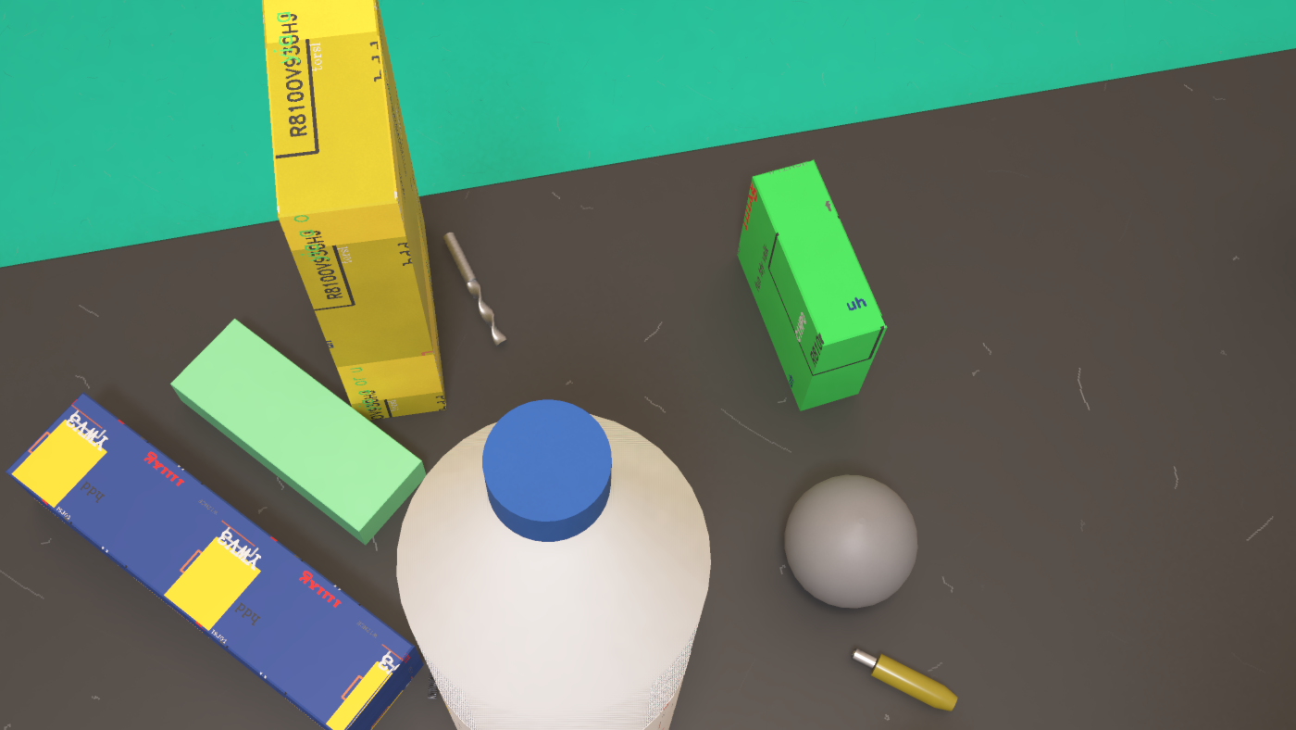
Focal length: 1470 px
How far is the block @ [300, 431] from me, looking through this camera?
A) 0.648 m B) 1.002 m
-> A
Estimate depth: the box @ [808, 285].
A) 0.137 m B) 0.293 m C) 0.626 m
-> C
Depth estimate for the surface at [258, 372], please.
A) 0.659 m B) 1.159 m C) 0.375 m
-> A
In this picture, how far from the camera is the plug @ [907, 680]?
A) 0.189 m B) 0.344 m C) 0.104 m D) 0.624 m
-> D
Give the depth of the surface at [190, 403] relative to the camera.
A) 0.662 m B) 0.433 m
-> A
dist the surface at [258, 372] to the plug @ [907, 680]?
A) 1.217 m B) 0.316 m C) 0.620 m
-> B
